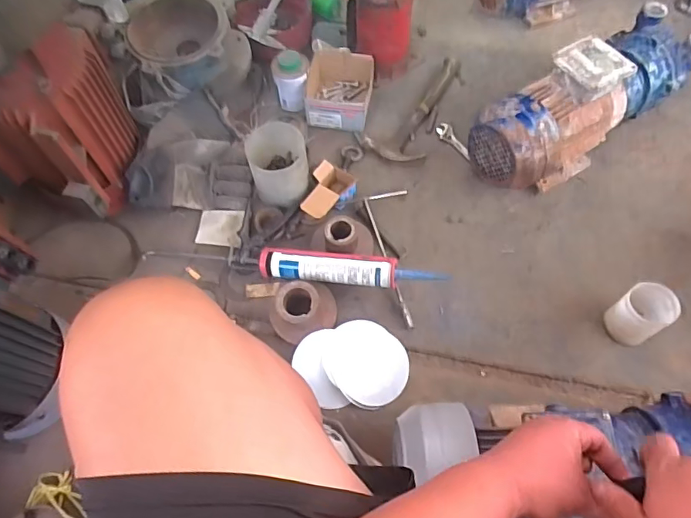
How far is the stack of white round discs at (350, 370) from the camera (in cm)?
84.0
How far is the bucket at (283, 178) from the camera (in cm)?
96.3
